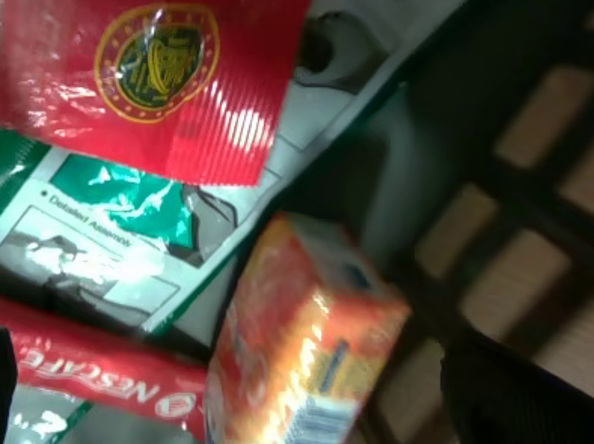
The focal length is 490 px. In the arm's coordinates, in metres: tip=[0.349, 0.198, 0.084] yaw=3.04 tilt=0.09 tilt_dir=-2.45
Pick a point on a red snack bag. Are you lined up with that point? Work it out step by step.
Red snack bag: pixel (89, 27)
Going straight down, the gripper lands at: (211, 232)
Offset right in the picture ≈ -0.025 m
Offset up in the picture ≈ 0.059 m
Picture right, in the arm's axes = (cos(yaw), sin(yaw)) = (cos(3.04), sin(3.04)) = (-0.995, 0.101)
Picture up, in the arm's axes = (-sin(yaw), cos(yaw)) = (-0.101, -0.995)
Move = offset right × picture right + offset up × picture up = -0.025 × (-0.995, 0.101) + 0.059 × (-0.101, -0.995) = (0.019, -0.061) m
Goal = tip + move = (0.349, 0.198) + (0.019, -0.061) = (0.368, 0.137) m
Distance to move = √(0.019² + (-0.061)²) = 0.064 m
Lined up (within 0.02 m)? 0.064 ≥ 0.02, so no
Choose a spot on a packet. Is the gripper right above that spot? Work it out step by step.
Packet: pixel (317, 316)
Going straight down, the gripper lands at: (211, 232)
Offset right in the picture ≈ 0.021 m
Offset up in the picture ≈ 0.002 m
Picture right, in the arm's axes = (cos(yaw), sin(yaw)) = (cos(3.04), sin(3.04)) = (-0.995, 0.101)
Picture up, in the arm's axes = (-sin(yaw), cos(yaw)) = (-0.101, -0.995)
Move = offset right × picture right + offset up × picture up = 0.021 × (-0.995, 0.101) + 0.002 × (-0.101, -0.995) = (-0.021, 0.000) m
Goal = tip + move = (0.349, 0.198) + (-0.021, 0.000) = (0.328, 0.198) m
Distance to move = √((-0.021)² + 0.000²) = 0.021 m
Lined up (within 0.02 m)? 0.021 ≥ 0.02, so no
